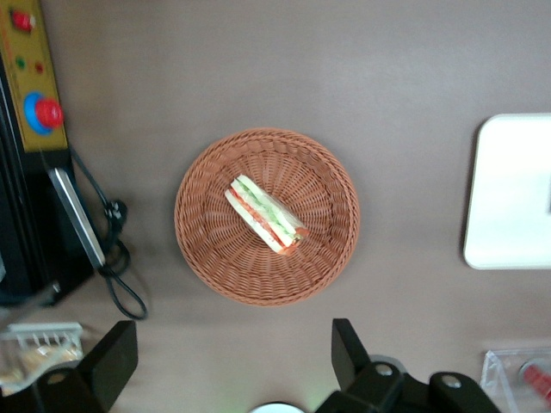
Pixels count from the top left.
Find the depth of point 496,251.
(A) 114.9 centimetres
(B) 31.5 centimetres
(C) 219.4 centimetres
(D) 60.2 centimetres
D
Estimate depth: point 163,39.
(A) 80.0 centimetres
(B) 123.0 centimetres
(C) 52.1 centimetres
C
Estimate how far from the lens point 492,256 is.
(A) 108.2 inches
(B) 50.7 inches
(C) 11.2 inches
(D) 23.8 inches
D
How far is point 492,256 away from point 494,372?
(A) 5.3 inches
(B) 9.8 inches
B
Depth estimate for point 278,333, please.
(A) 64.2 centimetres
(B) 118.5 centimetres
A
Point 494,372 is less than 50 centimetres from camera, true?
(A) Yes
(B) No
B
